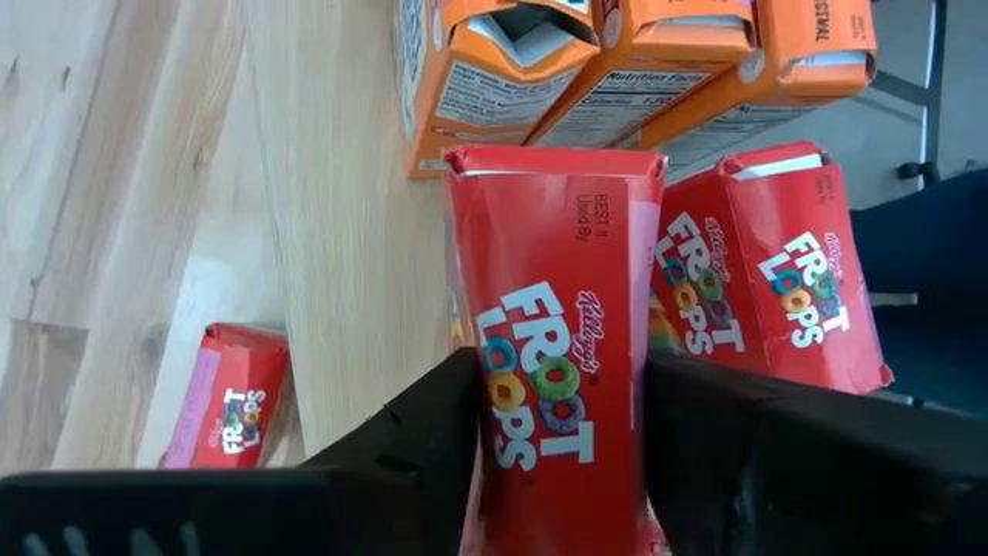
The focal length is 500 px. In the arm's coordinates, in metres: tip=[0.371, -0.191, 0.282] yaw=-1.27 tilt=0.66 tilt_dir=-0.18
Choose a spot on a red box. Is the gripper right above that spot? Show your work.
Red box: pixel (559, 323)
Where the gripper would land: (544, 369)
Offset right in the picture ≈ -0.009 m, ignoring height (the point only appears right of the landing spot because of the viewpoint)
Offset up in the picture ≈ 0.006 m
Picture right, in the arm's axes = (cos(yaw), sin(yaw)) = (cos(-1.27), sin(-1.27)) = (0.296, -0.955)
Picture up, in the arm's axes = (-sin(yaw), cos(yaw)) = (0.955, 0.296)
Move = offset right × picture right + offset up × picture up = -0.009 × (0.296, -0.955) + 0.006 × (0.955, 0.296) = (0.003, 0.010) m
New position = tip + move = (0.371, -0.191) + (0.003, 0.010) = (0.374, -0.181) m
Length of the move = √(0.003² + 0.010²) = 0.010 m
Lined up (within 0.02 m)? 0.010 < 0.02, so yes
